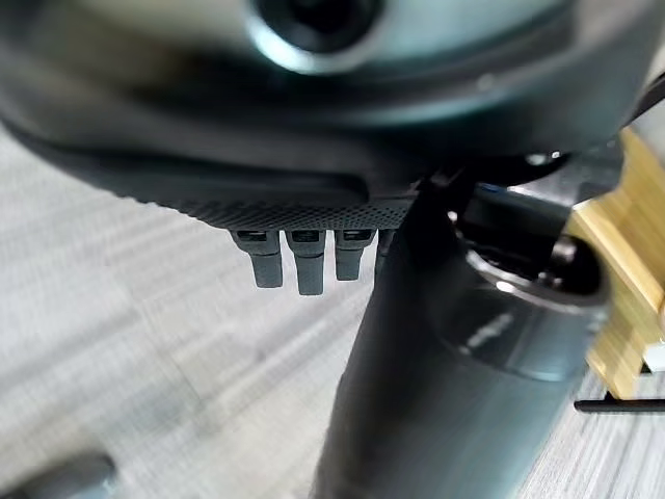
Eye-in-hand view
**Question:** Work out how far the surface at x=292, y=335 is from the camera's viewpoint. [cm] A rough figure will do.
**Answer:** 56cm

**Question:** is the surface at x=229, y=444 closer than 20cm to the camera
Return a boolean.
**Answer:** false

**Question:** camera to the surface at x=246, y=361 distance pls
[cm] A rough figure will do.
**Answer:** 52cm

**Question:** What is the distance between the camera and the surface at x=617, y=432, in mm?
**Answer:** 822mm

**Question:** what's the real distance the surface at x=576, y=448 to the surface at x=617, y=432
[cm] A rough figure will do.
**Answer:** 17cm

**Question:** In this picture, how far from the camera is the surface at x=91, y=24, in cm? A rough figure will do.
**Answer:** 4cm

